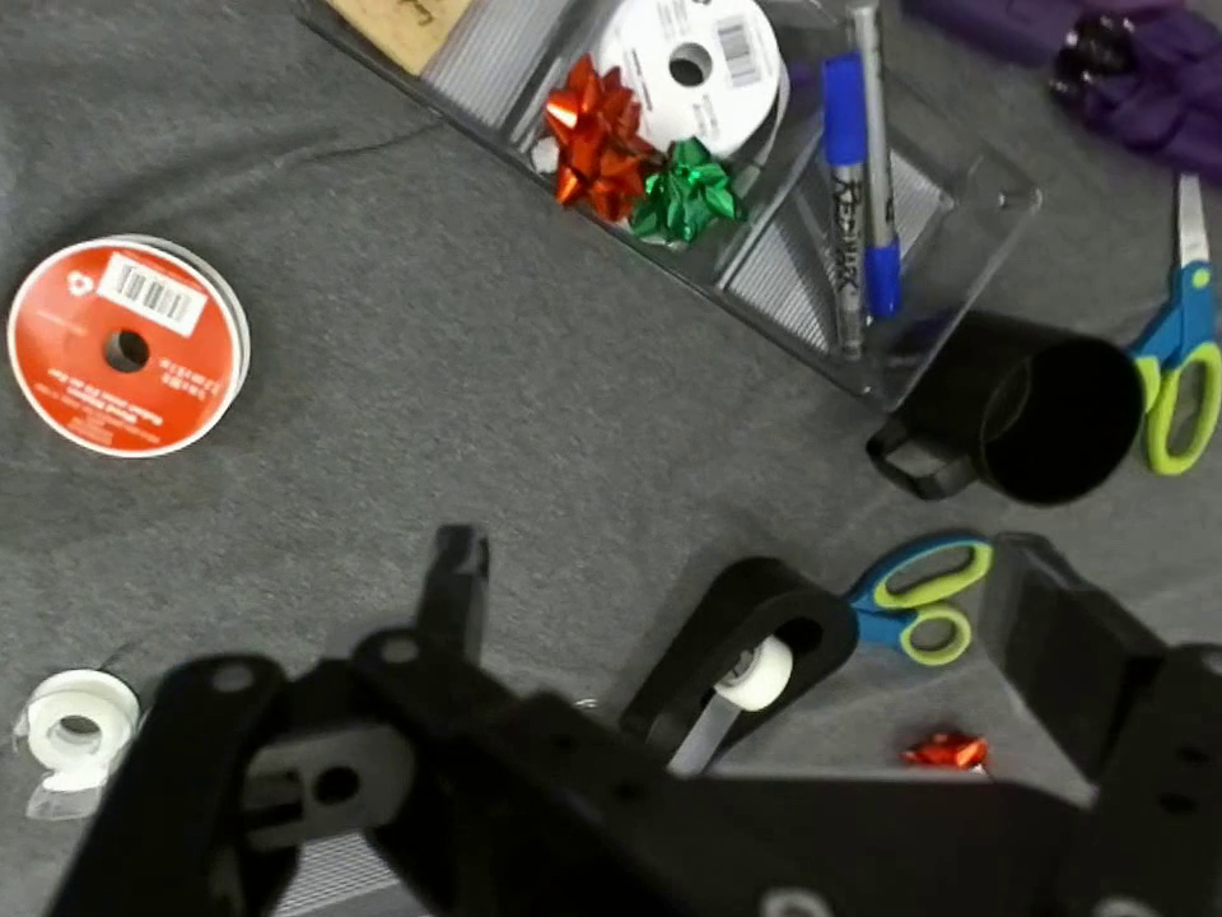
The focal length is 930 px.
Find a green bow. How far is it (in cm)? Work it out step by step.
Position in the image: (691, 199)
Edge pixels: (631, 216), (727, 173)
Span in pixels = √((727 − 631)² + (216 − 173)²) = 105 px
True span ≈ 4.8 cm
Distance from the camera = focal length × true span ÷ span in pixels = 930 × 4.8 ÷ 105 = 42.5 cm
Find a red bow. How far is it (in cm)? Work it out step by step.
Position in the image: (606, 154)
Edge pixels: (588, 56), (612, 222)
Span in pixels = √((612 − 588)² + (222 − 56)²) = 168 px
True span ≈ 6.9 cm
Distance from the camera = focal length × true span ÷ span in pixels = 930 × 6.9 ÷ 168 = 38.2 cm
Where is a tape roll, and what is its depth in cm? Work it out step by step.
Position in the image: (691, 49)
Edge pixels: (623, 78), (783, 78)
Span in pixels = 783 − 623 = 160 px
True span ≈ 7.4 cm
Distance from the camera = focal length × true span ÷ span in pixels = 930 × 7.4 ÷ 160 = 43.0 cm
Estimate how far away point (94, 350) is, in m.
0.426
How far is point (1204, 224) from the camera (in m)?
0.519
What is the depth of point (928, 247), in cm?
49.4
